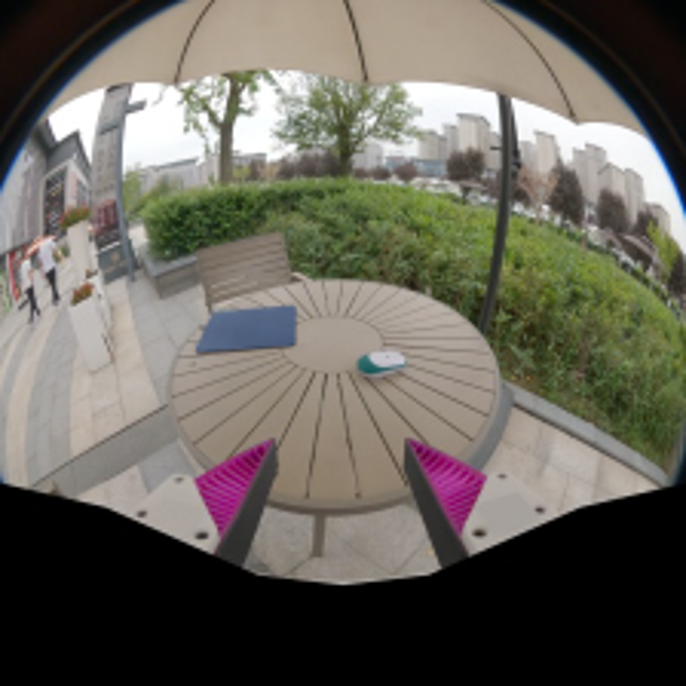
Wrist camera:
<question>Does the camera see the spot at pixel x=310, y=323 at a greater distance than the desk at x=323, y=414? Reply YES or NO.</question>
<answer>YES</answer>
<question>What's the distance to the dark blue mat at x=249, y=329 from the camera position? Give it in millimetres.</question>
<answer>657 mm</answer>
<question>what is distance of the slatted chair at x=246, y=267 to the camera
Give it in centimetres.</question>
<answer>123.3 cm</answer>
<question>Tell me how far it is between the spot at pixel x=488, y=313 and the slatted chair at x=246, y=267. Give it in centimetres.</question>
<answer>115.5 cm</answer>
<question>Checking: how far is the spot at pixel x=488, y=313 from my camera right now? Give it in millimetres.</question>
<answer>1051 mm</answer>
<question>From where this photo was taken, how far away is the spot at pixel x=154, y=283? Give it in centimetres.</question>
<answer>268.1 cm</answer>
